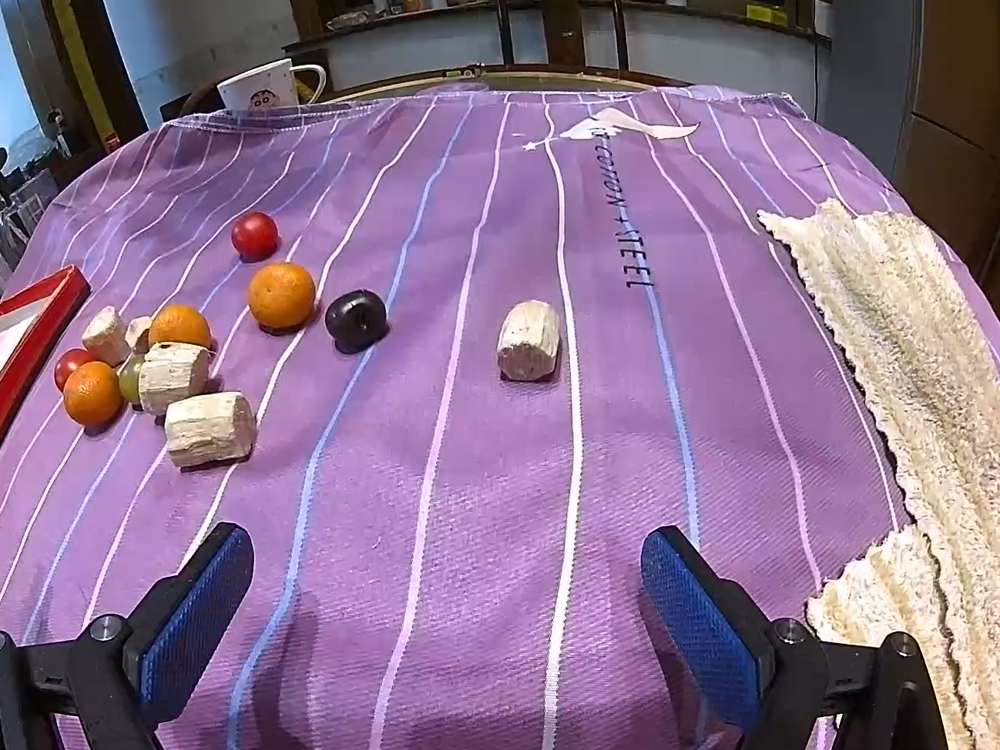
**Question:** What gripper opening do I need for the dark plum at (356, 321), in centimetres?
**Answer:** about 2.9 cm

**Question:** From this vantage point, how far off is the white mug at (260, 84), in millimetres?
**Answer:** about 457 mm

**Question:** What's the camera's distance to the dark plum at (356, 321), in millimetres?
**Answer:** about 207 mm

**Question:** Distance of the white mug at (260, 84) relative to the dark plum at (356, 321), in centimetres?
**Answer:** about 46.5 cm

